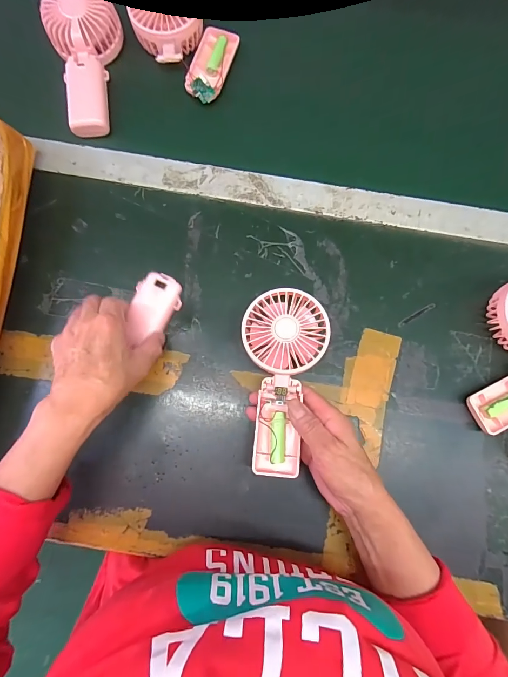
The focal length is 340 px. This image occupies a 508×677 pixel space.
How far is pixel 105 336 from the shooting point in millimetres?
294

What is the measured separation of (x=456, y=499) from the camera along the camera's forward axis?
1.175 feet

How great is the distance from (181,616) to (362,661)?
110 millimetres

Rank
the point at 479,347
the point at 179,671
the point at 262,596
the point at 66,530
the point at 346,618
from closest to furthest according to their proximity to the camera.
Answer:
the point at 179,671 → the point at 346,618 → the point at 262,596 → the point at 66,530 → the point at 479,347

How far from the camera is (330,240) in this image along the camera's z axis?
40.1 cm

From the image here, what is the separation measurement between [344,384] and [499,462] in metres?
0.185

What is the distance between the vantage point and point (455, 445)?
14.45 inches

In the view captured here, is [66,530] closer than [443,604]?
No

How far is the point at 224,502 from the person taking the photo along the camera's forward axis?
0.350 meters

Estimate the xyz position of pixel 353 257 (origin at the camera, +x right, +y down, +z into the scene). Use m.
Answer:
(0.117, -0.096, 0.399)

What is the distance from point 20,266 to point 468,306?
51.4cm

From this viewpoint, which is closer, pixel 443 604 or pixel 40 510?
pixel 40 510

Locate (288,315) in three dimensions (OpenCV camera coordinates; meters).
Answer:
(0.034, -0.023, 0.339)

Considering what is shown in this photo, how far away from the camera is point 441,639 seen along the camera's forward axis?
0.871 ft

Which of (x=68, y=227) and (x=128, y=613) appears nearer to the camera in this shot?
(x=128, y=613)

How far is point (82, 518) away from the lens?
0.342m

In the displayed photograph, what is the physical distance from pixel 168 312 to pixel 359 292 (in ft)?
0.723

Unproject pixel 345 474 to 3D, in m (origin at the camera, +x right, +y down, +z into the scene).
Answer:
(0.078, 0.117, 0.289)

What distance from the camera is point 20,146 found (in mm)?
361

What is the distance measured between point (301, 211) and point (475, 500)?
0.372 metres

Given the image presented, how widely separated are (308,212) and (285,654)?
1.290 feet

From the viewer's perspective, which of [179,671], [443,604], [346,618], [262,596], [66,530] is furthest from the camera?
[66,530]

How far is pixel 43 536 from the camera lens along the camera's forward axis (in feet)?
0.890
